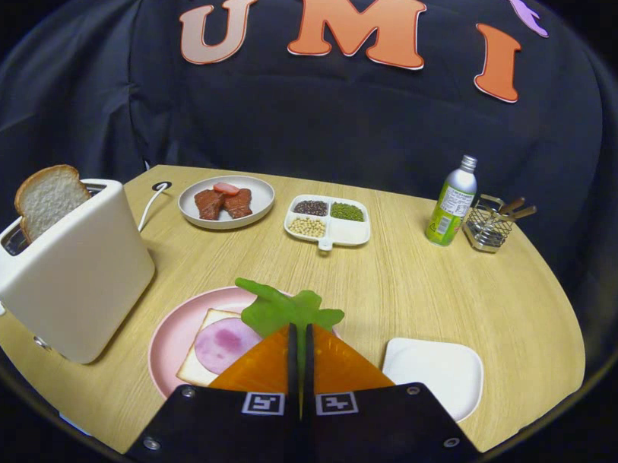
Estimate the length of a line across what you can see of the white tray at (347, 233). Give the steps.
Physical size ≈ 16.1 cm
Edge pixels: (285, 217), (370, 229)
Size in pixels = √((370 − 285)² + (229 − 217)²) = 86 px
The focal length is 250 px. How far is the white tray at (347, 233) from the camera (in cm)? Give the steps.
Depth = focal length × physical size ÷ size in pixels = 250 × 16.1 ÷ 86 = 46.8 cm
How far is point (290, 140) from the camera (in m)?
0.70
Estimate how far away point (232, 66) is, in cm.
58.4
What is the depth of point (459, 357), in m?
0.22
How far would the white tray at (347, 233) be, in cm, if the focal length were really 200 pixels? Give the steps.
Depth = focal length × physical size ÷ size in pixels = 200 × 16.1 ÷ 86 = 37.4 cm
